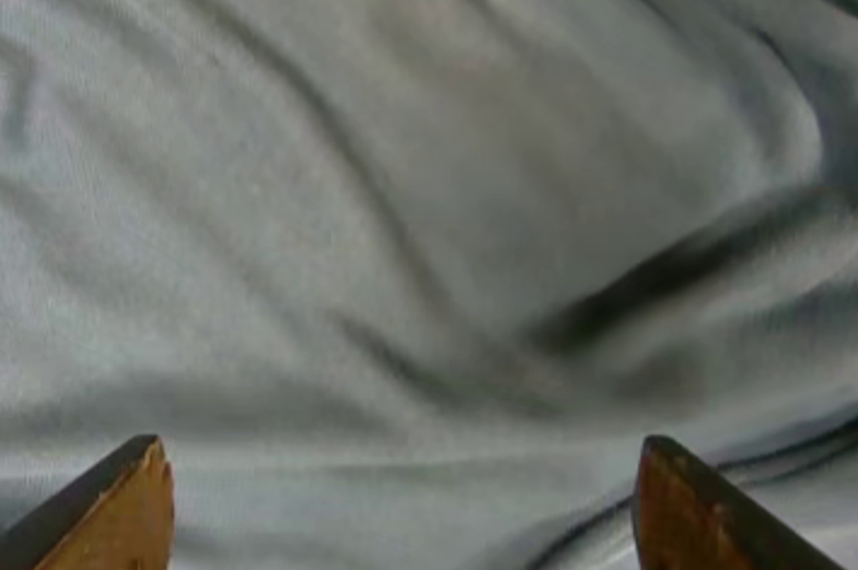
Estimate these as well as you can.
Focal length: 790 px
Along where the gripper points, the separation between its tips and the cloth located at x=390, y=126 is 5.6 inches.
